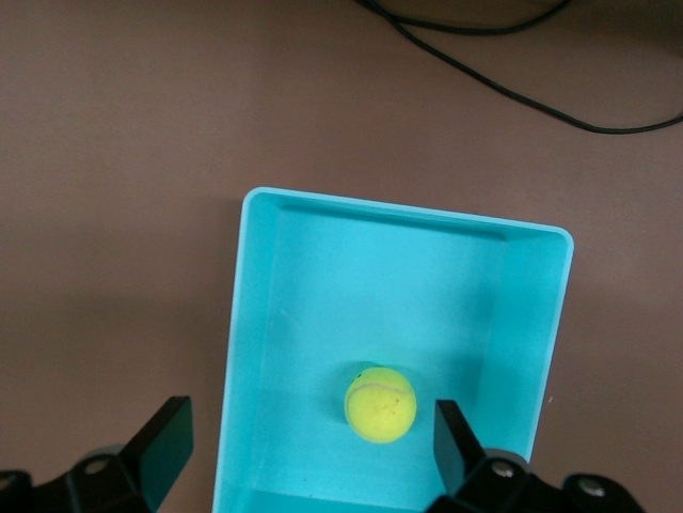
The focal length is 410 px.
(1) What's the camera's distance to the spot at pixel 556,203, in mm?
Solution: I'd estimate 394 mm.
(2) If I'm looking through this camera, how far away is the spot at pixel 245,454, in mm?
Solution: Close to 396 mm.
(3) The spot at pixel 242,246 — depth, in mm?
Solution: It's about 302 mm away.
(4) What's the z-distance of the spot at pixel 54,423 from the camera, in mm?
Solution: That's 411 mm.
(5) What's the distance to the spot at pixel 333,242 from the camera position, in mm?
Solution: About 395 mm from the camera.
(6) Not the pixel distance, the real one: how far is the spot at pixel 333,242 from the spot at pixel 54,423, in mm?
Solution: About 335 mm apart.
